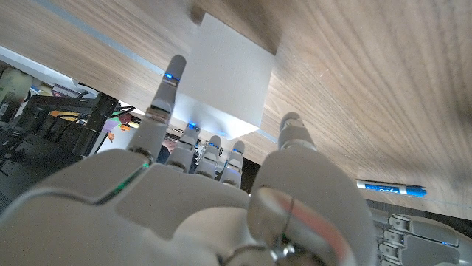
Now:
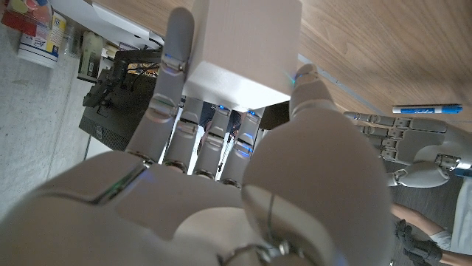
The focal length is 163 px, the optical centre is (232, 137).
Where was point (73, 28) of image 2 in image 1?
out of view
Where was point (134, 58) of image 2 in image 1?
[55, 106]
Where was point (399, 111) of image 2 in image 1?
[363, 186]
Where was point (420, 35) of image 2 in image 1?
[384, 124]
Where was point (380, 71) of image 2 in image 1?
[341, 150]
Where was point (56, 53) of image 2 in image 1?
out of view
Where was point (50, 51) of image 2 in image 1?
out of view
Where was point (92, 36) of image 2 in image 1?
[17, 74]
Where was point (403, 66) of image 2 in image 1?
[365, 148]
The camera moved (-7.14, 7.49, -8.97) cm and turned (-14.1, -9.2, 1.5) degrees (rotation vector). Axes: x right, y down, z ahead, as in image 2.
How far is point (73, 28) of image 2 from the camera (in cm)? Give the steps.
Match in image 1: out of view, so can't triangulate
Estimated depth ≈ 79.6 cm
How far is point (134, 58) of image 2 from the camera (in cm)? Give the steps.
Match in image 1: (55, 106)
Lens distortion: small, but non-square pixels can throw off triangulation
Estimated depth ≈ 59.5 cm
